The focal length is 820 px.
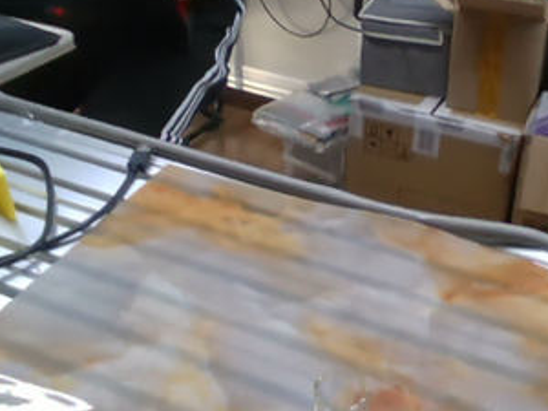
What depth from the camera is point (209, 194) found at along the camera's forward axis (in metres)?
0.672

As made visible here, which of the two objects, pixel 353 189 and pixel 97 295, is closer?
pixel 97 295

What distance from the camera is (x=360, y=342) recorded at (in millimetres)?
528

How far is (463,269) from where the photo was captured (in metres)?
0.589

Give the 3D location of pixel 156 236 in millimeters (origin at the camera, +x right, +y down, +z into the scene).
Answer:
(-87, 23, 627)

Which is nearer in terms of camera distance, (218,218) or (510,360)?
(510,360)

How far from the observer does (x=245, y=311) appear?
1.822 feet

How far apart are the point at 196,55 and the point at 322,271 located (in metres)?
1.032

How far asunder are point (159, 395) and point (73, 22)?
81.1 centimetres

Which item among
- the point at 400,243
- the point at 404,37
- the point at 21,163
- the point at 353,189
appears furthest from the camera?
the point at 353,189

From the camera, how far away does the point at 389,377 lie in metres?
0.503

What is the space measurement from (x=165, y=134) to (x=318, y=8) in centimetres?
98.4

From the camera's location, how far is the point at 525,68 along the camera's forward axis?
1640 millimetres

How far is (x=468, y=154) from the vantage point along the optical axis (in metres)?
1.720

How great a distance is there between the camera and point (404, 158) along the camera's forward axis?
5.966ft

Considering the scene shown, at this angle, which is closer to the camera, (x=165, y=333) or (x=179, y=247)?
(x=165, y=333)

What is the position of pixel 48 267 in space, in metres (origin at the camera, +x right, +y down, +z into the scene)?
(-0.157, 0.044, 0.598)

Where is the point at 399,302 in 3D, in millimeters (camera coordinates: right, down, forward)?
(86, 67, 561)

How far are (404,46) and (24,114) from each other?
1.136 m

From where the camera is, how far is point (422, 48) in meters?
1.747

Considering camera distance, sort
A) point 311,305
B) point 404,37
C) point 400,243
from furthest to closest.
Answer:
point 404,37 → point 400,243 → point 311,305

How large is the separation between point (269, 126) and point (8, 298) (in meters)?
1.538

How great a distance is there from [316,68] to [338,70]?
2.78 inches
